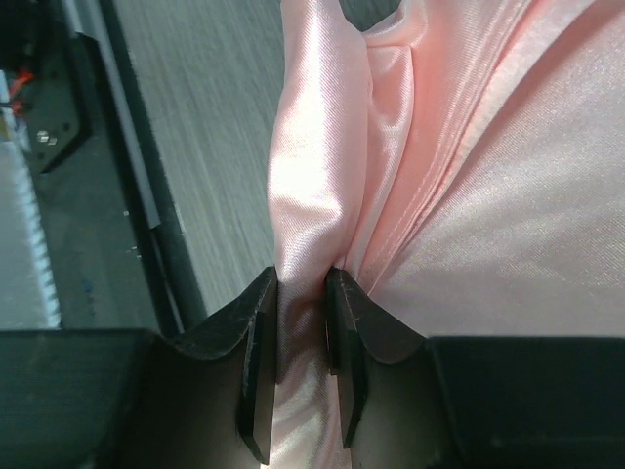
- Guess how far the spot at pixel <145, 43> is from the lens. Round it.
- 22 cm.
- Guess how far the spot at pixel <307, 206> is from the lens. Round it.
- 13 cm.
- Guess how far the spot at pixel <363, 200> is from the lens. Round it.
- 14 cm.
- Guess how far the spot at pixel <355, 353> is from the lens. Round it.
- 7 cm.
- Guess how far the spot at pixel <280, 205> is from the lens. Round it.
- 13 cm.
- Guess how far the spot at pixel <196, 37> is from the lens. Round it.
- 20 cm.
